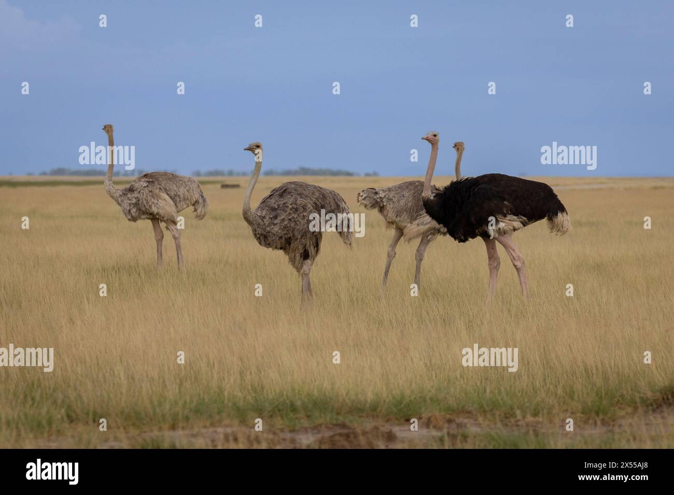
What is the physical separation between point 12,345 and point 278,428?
3323 mm

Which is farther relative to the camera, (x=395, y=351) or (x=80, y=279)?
(x=80, y=279)

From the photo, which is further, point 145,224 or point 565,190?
point 565,190

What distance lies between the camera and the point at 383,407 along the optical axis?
20.4ft

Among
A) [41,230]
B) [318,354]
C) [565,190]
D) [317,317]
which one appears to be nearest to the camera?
[318,354]

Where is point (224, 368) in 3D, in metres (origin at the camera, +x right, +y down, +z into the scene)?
(-0.95, 1.03, 7.19)

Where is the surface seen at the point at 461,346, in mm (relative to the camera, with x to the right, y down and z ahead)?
(1163, 926, 7887)

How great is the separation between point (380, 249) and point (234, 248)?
9.74 feet

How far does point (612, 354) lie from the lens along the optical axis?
7445 mm

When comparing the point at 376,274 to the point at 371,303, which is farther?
the point at 376,274

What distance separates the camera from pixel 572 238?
19.2m

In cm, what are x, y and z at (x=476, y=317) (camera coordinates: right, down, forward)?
(152, 76, 924)

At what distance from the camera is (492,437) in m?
5.56

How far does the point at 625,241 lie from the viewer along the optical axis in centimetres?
1809

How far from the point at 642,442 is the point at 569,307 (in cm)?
438

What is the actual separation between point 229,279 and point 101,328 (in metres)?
3.81

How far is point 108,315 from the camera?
372 inches

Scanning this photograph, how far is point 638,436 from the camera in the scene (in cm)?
563

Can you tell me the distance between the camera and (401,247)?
57.8ft

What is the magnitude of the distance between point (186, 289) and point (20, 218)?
1667 cm

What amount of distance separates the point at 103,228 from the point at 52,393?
16827mm

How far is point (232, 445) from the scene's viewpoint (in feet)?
17.8
